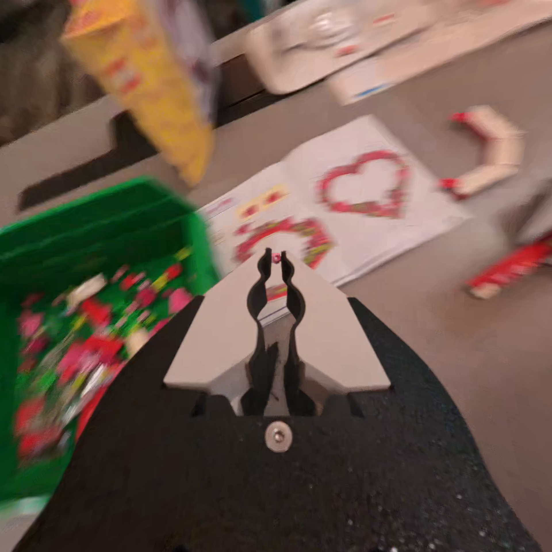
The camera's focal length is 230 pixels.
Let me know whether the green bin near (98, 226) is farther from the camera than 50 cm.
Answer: No
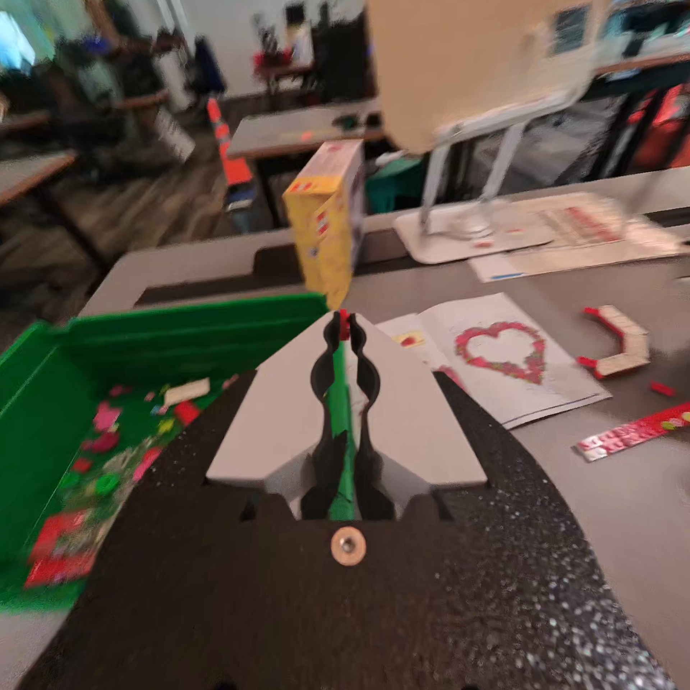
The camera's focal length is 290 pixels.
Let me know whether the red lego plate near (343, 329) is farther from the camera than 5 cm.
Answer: Yes
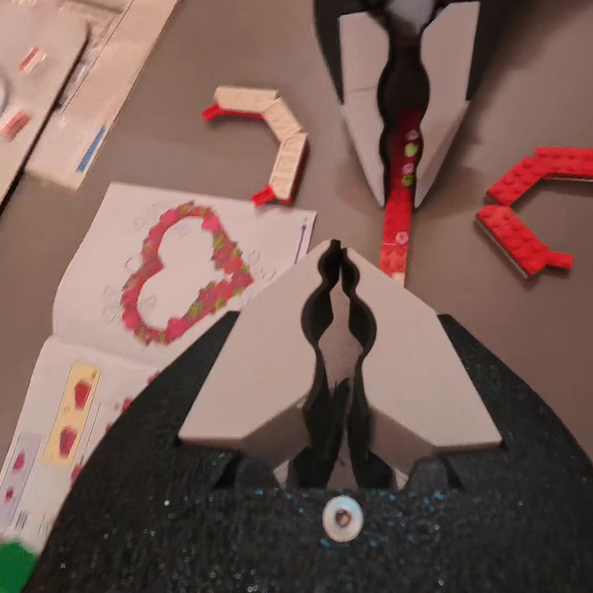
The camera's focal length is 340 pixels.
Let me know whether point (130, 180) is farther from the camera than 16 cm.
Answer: Yes
